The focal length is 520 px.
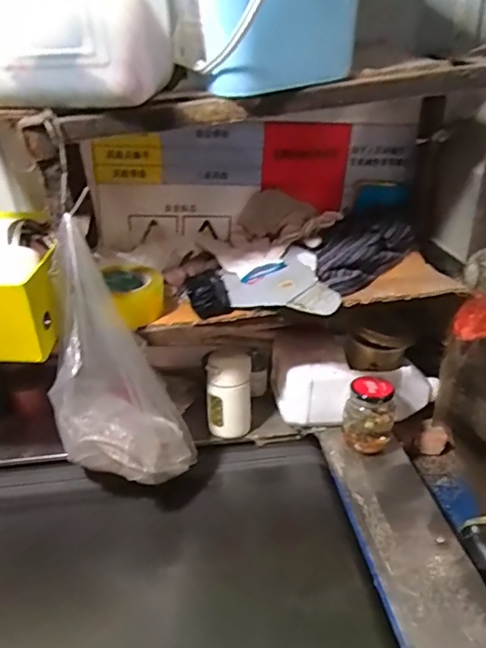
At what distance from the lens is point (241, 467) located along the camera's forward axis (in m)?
0.88

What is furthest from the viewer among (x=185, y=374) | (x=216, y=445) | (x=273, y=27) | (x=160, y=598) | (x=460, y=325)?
(x=185, y=374)

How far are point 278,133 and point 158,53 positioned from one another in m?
0.33

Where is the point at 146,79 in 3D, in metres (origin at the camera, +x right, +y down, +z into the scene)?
(-0.112, -0.281, 0.622)

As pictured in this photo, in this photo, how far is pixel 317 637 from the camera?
0.61 metres

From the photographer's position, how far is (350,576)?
2.232ft

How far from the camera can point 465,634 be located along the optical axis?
582 mm

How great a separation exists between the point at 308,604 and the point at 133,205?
2.338 ft

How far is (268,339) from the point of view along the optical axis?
1.05 meters

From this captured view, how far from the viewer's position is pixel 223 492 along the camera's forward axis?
82.9 centimetres

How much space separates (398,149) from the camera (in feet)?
3.15

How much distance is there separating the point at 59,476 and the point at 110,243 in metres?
0.43

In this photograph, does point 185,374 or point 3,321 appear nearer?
point 3,321

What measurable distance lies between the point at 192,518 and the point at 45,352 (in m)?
0.34

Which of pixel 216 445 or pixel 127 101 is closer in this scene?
pixel 127 101

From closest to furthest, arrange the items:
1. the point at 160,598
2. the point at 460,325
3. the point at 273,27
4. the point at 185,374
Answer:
1. the point at 273,27
2. the point at 160,598
3. the point at 460,325
4. the point at 185,374

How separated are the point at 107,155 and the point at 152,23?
1.112 ft

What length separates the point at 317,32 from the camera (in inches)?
25.02

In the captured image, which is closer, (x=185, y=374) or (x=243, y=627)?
(x=243, y=627)

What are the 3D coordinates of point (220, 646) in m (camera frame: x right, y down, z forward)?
(-0.027, 0.400, 0.611)

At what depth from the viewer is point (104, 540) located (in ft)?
2.52

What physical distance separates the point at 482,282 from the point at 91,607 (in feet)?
2.38

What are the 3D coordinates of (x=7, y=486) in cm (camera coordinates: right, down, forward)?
(-40.1, 27.7, 85.1)
